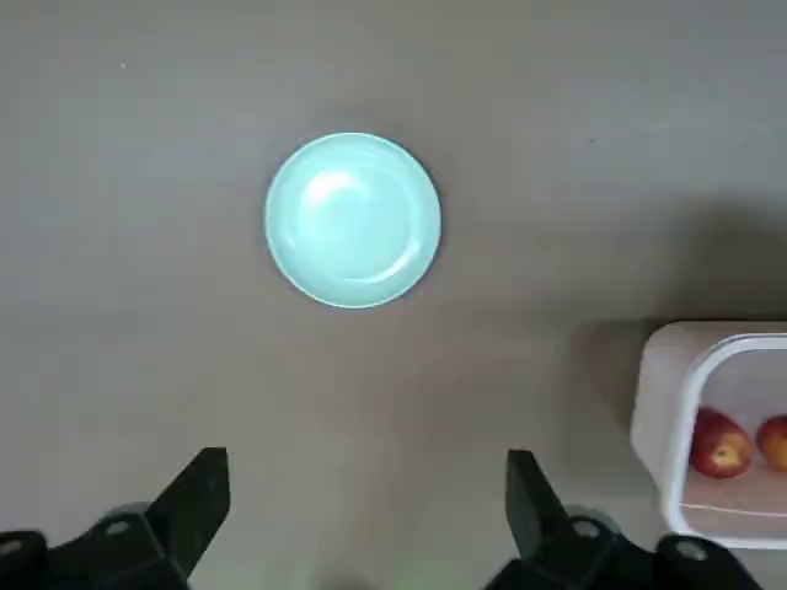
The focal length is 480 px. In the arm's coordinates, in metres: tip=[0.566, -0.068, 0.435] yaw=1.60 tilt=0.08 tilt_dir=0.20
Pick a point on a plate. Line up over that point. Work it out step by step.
Plate: pixel (353, 218)
Going straight down, the gripper lands at: (389, 270)
Gap right in the image: about -0.042 m
Gap up in the image: about 0.062 m
Image right, in the arm's axes = (cos(yaw), sin(yaw)) = (cos(1.60), sin(1.60)) = (-0.029, 1.000)
Image up, in the arm's axes = (-sin(yaw), cos(yaw)) = (-1.000, -0.029)
Move = gap right * image right + gap up * image up = -0.042 * (-0.029, 1.000) + 0.062 * (-1.000, -0.029) = (-0.061, -0.044) m
Goal = tip + move = (0.566, -0.068) + (-0.061, -0.044) = (0.505, -0.112) m
Distance to move = sqrt((-0.061)^2 + (-0.044)^2) = 0.075 m
Lined up before moving (within 0.02 m)? 0.075 >= 0.02, so no
